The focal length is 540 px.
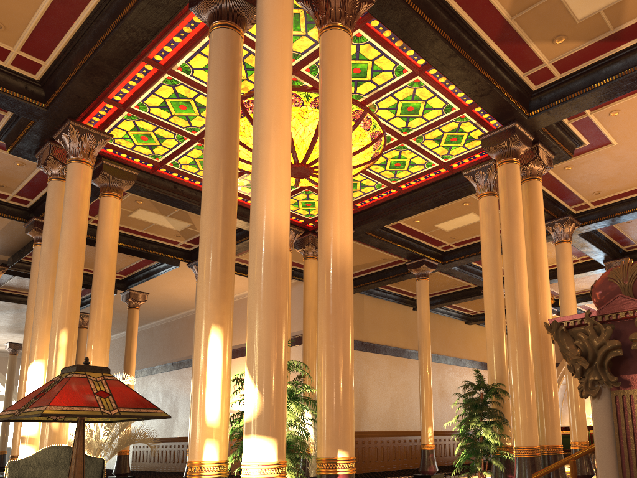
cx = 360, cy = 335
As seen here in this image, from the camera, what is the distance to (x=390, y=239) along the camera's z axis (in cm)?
1362

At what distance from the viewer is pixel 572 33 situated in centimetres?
705

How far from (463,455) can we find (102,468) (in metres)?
5.91

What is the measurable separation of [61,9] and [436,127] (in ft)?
18.1

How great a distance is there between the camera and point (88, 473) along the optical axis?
3528 mm

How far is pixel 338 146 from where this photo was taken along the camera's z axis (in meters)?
5.45

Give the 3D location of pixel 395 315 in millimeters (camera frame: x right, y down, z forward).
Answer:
(1251, -743, 19931)

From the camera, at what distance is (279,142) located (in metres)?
4.82

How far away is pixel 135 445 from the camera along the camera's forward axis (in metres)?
23.3

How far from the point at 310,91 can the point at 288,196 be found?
385 centimetres

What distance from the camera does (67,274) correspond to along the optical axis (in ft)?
26.0

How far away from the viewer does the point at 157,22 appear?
248 inches

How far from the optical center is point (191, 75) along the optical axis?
7.65 metres

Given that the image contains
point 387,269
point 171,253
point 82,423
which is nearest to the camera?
point 82,423

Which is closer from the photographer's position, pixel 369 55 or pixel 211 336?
pixel 211 336

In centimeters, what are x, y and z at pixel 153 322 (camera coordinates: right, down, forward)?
(-904, -58, 2359)

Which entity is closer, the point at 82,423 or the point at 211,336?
the point at 82,423

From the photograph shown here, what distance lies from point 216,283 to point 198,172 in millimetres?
6153

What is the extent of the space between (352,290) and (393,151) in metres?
5.39

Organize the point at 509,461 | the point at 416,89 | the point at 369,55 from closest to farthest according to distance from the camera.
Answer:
the point at 369,55
the point at 416,89
the point at 509,461

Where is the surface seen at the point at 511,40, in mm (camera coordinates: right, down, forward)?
(1931, -3892, 7133)

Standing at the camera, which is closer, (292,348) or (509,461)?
(509,461)

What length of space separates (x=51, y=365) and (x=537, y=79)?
8.09 metres
